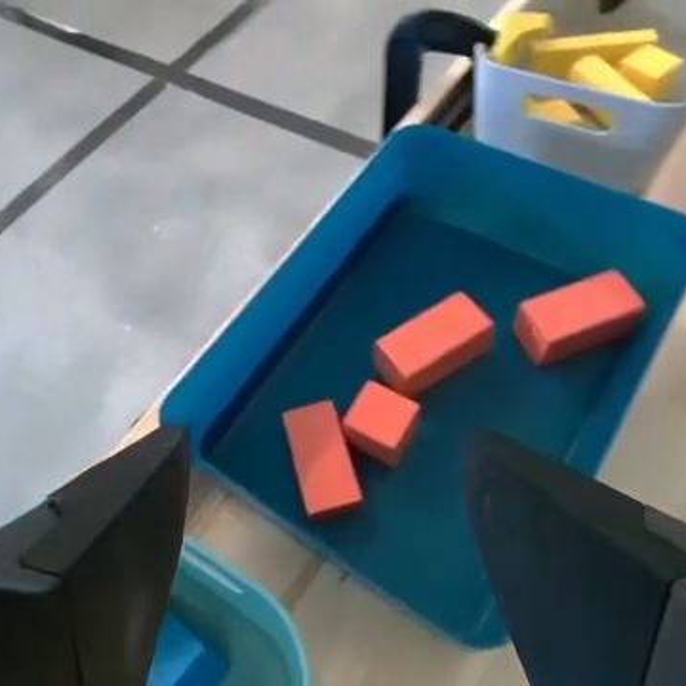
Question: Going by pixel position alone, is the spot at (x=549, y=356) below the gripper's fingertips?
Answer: No.

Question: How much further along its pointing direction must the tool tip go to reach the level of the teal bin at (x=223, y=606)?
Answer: Projected onto the approach axis, the distance from the fingertips to the teal bin at (x=223, y=606) comes to 148 mm.

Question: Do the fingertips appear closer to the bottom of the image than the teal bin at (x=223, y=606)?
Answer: No.

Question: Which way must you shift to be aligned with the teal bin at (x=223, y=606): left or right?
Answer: Measured against the claw, the teal bin at (x=223, y=606) lies left.

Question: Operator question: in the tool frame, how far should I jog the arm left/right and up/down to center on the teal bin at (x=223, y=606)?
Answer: Aligning the claw with the teal bin at (x=223, y=606) in the gripper's own frame takes 39 mm left and 170 mm down.

